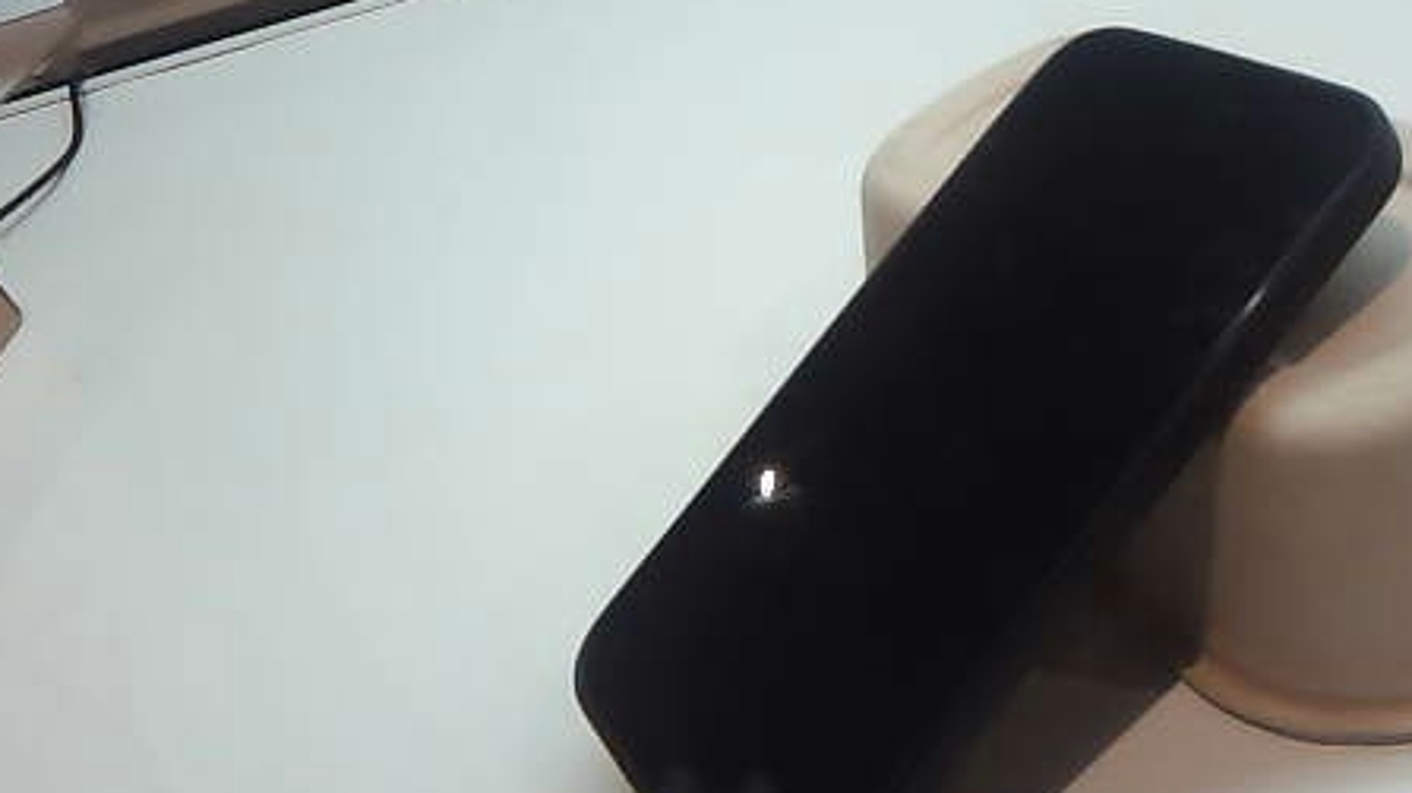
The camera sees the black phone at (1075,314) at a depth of 23.7 cm.
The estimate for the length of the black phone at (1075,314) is 14.9 cm.
